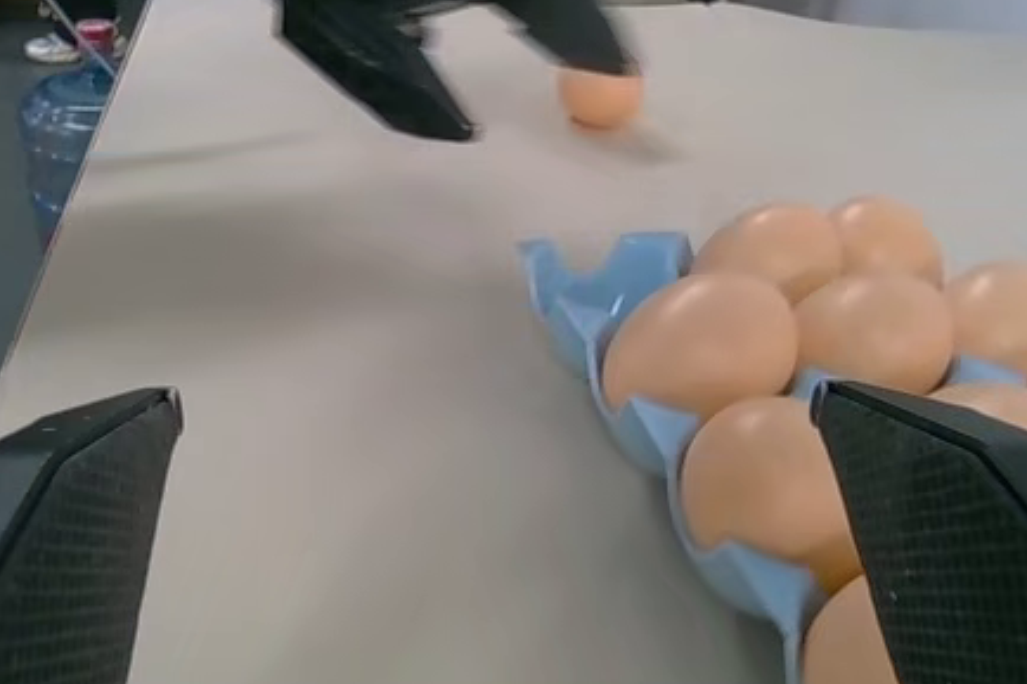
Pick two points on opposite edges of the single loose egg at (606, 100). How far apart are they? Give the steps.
True size ≈ 3.9 cm
Edge pixels: (562, 100), (642, 100)
Apparent size = 642 - 562 = 80 px
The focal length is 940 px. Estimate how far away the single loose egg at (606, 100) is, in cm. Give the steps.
Depth = focal length * true size / apparent size = 940 * 3.9 / 80 = 45.8 cm
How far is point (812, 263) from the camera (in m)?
0.278
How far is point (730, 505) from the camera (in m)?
0.194
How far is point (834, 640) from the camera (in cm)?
16.4
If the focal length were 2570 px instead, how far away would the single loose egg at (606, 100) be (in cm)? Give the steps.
Depth = focal length * true size / apparent size = 2570 * 3.9 / 80 = 125.3 cm
